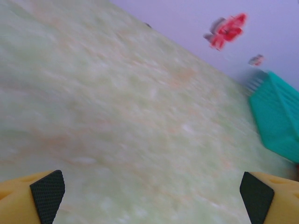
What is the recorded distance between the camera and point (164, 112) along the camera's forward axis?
374 millimetres

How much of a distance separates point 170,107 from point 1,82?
286 millimetres

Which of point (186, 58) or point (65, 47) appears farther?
point (186, 58)

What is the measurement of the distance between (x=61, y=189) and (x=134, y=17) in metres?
0.514

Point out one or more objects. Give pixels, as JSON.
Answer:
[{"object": "teal mesh basket", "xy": [277, 121]}]

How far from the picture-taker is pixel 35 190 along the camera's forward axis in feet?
0.240

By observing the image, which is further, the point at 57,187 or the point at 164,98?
the point at 164,98

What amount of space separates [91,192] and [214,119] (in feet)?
1.112

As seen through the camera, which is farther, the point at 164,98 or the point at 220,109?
the point at 220,109

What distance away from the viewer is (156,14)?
506mm

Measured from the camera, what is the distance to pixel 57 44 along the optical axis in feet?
1.046

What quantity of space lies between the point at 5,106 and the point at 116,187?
0.174m

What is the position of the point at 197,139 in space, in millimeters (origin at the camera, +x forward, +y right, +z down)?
(384, 100, 57)

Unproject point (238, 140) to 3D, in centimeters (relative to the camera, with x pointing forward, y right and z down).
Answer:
(46.8, 22.9, 7.4)

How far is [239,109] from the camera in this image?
0.564m

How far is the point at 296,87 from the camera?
0.665 metres

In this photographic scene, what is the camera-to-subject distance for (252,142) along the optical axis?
498 millimetres

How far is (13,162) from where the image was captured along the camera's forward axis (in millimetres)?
200
